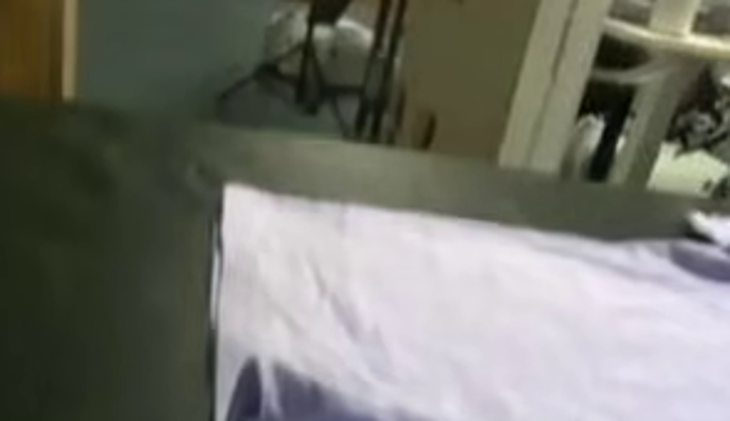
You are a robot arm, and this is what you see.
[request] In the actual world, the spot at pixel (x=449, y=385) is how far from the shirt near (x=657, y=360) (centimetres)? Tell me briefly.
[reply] roughly 12.3 cm
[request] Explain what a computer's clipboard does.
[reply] It temporarily holds copied or cut data so that it can be pasted somewhere else.
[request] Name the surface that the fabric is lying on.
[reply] The fabric is lying on a dark, flat tabletop.
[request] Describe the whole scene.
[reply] A pale, slightly wrinkled piece of fabric with some darker bluish-purple parts is spread on a dark tabletop. Behind the table are thin black legs of a stand, a tan panel and a whitish frame. The picture is blurry, so finer details are hard to make out.
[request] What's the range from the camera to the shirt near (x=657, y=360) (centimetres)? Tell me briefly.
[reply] Around 40.7 cm.
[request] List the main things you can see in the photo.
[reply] Pale cloth, dark tabletop, black stand legs, whitish frame
